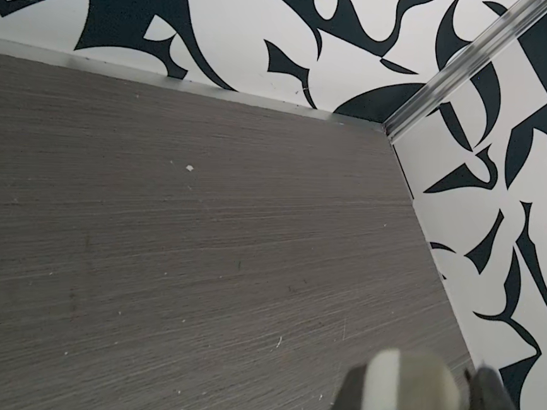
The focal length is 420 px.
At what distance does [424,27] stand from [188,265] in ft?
1.540

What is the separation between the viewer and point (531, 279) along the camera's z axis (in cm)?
61.7

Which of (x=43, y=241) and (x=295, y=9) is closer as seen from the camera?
(x=43, y=241)

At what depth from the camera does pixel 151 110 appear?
0.558m

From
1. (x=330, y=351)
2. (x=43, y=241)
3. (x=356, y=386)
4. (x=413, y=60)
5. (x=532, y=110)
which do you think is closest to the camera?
(x=356, y=386)

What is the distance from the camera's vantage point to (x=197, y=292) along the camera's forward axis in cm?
48.7

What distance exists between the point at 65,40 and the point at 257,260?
0.306 meters

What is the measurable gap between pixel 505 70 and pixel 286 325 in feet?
1.739

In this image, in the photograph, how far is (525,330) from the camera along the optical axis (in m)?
0.629

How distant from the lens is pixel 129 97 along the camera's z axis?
0.552 meters

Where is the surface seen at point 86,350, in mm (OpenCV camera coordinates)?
(-137, 105, 424)

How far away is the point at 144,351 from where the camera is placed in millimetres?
442

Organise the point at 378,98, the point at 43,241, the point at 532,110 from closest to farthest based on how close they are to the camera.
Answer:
the point at 43,241 < the point at 532,110 < the point at 378,98

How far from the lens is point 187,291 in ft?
1.587

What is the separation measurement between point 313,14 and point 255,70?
119mm

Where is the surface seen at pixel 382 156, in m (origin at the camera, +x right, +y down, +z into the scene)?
(0.200, -0.083, 0.766)

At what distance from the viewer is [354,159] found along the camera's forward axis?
71.8cm

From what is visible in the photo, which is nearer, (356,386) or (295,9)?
(356,386)

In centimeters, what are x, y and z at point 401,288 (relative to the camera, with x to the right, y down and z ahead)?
(19.4, 12.0, 63.6)

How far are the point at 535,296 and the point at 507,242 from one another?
0.302 ft

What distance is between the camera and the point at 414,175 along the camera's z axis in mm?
817

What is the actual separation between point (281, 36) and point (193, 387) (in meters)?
0.407

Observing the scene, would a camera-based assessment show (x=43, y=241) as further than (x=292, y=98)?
No
